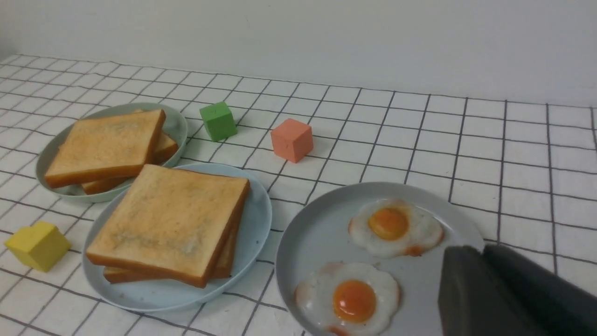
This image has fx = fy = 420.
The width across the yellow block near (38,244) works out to 48 mm.
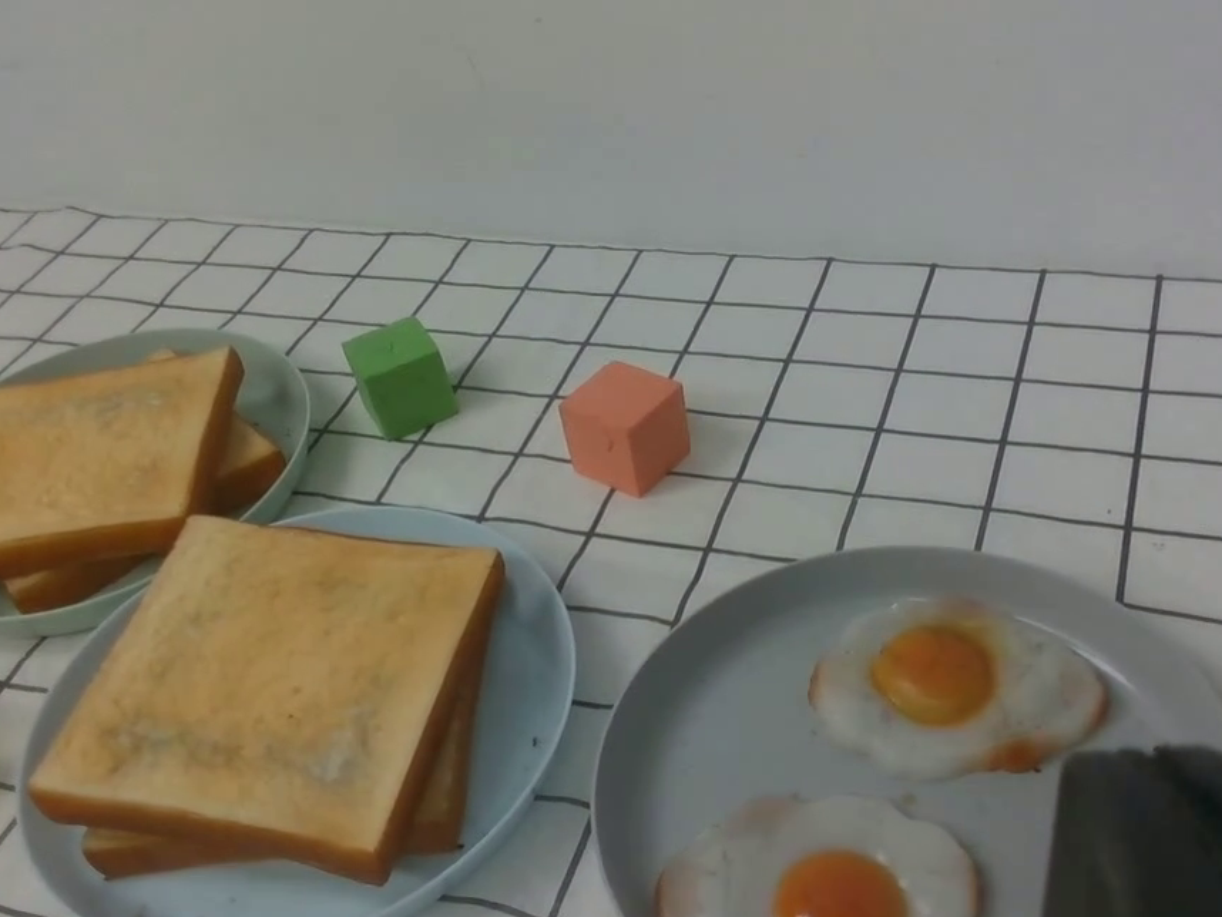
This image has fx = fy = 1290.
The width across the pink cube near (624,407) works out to 56 mm.
